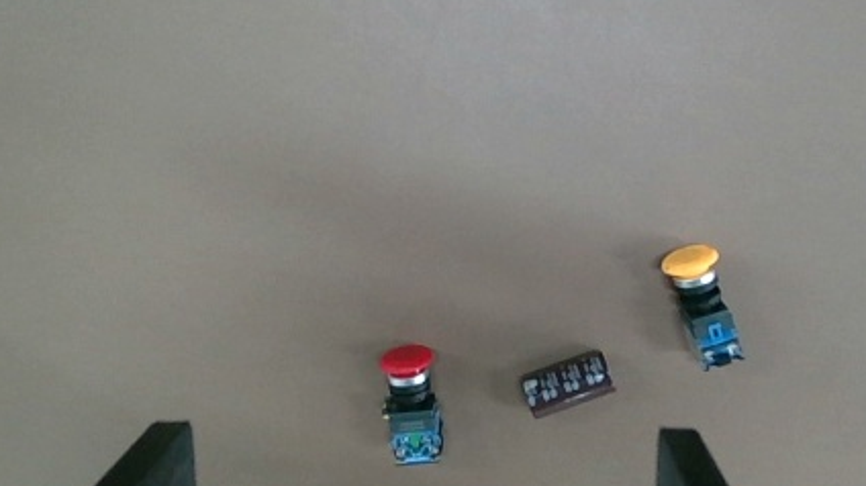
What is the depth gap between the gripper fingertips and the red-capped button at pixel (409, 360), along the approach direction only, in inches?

About 14.7 in.

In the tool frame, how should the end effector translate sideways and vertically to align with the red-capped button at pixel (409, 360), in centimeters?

Left: 3.8 cm and down: 12.3 cm.

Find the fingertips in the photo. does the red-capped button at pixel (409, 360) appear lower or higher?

Higher.

